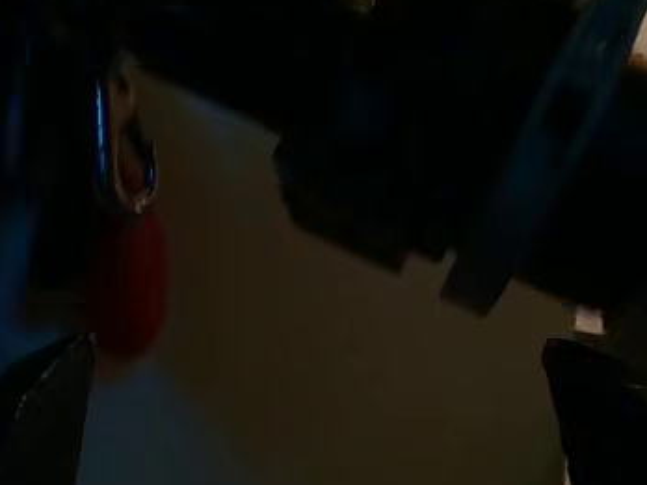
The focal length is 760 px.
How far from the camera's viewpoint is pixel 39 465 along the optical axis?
8.5cm

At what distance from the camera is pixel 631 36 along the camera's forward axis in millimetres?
106

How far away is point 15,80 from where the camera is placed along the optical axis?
0.158 metres

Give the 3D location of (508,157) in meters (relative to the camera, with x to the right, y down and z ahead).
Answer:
(0.027, -0.012, 0.112)

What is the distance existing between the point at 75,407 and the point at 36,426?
0.056 feet

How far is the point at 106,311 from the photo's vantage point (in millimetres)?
179

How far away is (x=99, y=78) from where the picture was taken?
157 millimetres

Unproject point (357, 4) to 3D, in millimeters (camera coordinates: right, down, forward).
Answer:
(6, -41, 133)

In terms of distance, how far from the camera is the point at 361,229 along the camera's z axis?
132 mm

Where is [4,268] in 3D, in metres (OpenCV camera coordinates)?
(-0.070, 0.006, 0.162)

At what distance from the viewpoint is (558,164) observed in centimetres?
11.1

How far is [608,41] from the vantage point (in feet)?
0.344

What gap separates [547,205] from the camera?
0.115 meters

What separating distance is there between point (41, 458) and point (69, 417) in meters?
0.013

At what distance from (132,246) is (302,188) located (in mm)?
61
